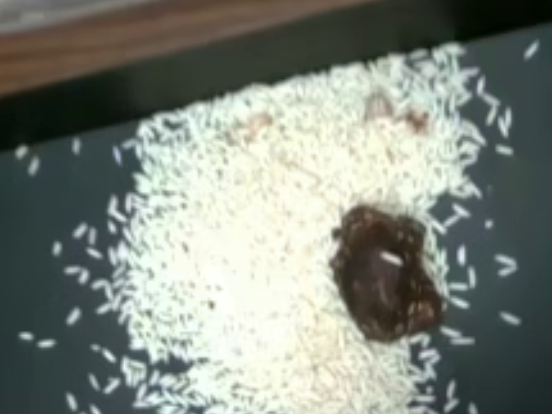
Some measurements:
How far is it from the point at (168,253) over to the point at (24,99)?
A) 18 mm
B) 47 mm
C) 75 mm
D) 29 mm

C

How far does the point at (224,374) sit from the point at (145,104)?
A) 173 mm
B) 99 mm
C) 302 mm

B

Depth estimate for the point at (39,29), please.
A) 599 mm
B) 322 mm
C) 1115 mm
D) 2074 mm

B

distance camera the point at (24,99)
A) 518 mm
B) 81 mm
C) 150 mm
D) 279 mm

D

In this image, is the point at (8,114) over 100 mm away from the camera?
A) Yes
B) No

A

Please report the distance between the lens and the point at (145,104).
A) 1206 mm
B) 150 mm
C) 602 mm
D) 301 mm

D

